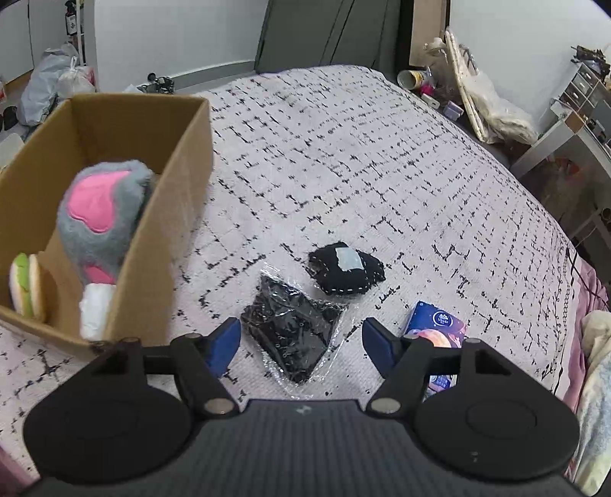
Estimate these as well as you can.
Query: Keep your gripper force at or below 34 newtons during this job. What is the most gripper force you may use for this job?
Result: You may use at most 34 newtons.
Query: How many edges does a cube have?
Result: Twelve edges
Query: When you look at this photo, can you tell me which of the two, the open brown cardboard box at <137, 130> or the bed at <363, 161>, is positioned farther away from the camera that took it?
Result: That would be the bed.
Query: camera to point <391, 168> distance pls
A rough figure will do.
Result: Approximately 347mm.
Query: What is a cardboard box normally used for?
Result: It is used for storing or carrying things.
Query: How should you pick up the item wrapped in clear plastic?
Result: Grip it gently, without tearing the wrapping
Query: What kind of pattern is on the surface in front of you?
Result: Small dark marks on white
